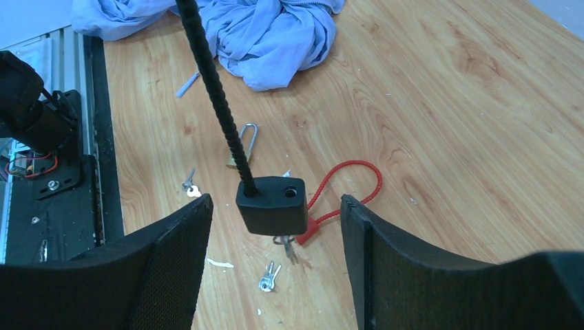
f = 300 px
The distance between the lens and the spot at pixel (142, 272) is 0.08 meters.
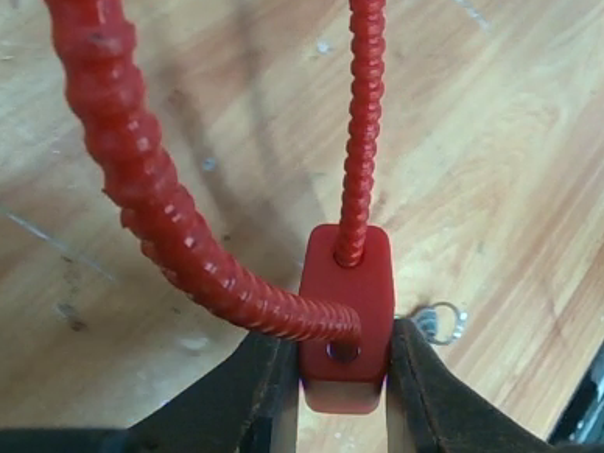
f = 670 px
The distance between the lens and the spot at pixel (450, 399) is 0.09 meters.
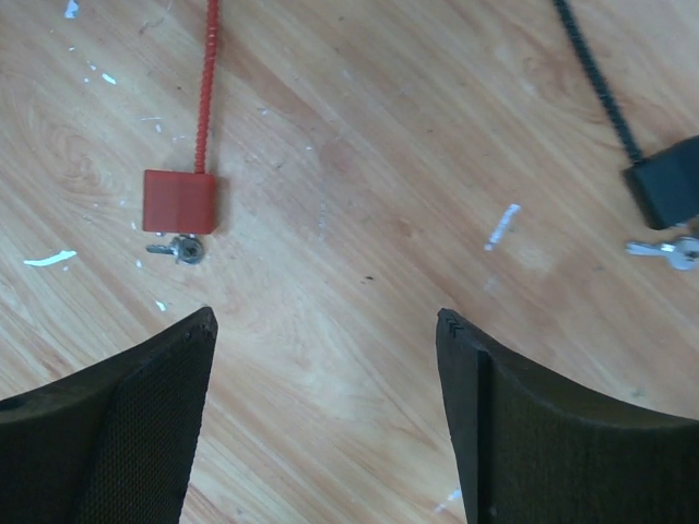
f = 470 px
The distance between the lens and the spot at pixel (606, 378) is 0.24 meters.
